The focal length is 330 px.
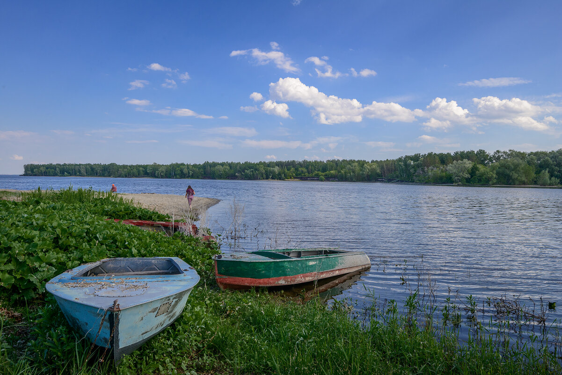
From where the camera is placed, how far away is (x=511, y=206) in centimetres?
3794

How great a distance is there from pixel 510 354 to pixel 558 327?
3.45 meters

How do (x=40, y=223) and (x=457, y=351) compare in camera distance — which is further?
(x=40, y=223)

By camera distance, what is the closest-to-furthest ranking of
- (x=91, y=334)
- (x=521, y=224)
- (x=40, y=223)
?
(x=91, y=334), (x=40, y=223), (x=521, y=224)

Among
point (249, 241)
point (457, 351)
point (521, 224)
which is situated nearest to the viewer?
point (457, 351)

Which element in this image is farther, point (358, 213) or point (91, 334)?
point (358, 213)

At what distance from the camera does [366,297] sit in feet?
30.3

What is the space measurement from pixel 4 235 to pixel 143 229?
16.3 ft

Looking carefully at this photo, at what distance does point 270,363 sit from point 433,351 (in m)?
2.43

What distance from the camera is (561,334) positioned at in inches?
267

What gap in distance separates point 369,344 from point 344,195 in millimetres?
56319

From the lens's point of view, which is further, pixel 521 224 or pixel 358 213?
pixel 358 213

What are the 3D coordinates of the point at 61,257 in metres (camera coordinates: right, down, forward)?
(-3.78, 1.21, 5.75)

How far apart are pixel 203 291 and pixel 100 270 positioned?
6.82ft

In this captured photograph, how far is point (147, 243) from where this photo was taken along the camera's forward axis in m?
7.79

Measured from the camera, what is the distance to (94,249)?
642 cm

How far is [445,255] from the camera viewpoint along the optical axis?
14.1 m

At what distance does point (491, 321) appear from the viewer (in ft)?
20.8

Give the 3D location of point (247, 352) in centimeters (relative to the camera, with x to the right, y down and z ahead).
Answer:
(-48, 236, 478)

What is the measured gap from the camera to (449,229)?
21.2m

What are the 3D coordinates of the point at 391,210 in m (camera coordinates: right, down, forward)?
(10.94, 2.27, 33.09)

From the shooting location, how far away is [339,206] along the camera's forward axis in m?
36.6

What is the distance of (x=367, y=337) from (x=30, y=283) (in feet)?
17.9
